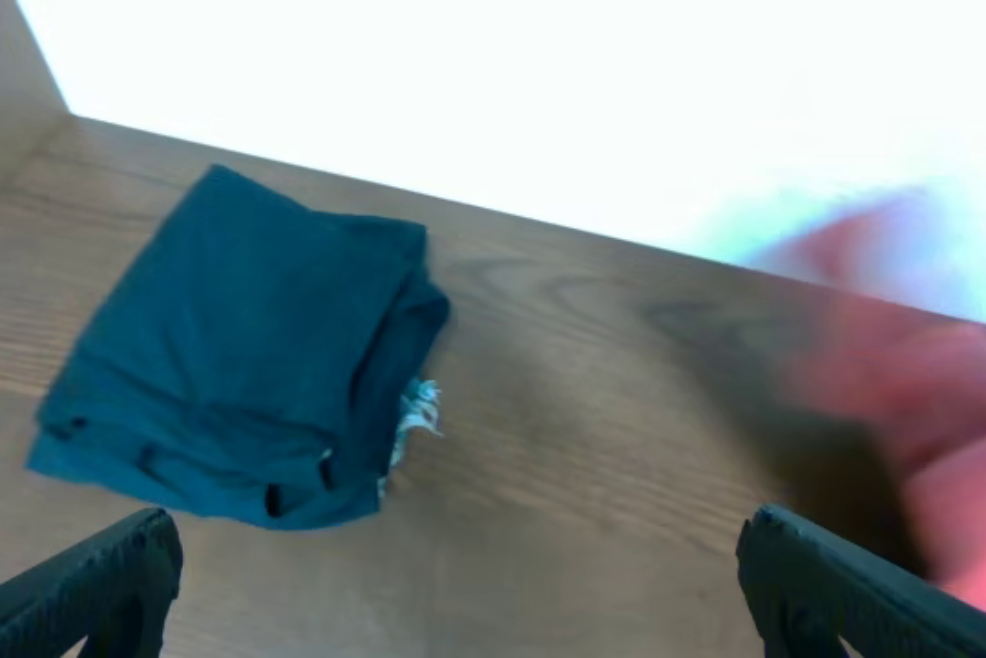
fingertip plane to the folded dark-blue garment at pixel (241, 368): 30.1 cm
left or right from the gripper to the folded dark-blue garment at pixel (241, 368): Left
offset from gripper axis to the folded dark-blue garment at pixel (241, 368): Left by 16.0 cm and down by 14.1 cm
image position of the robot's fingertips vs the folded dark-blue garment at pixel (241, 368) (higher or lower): Lower
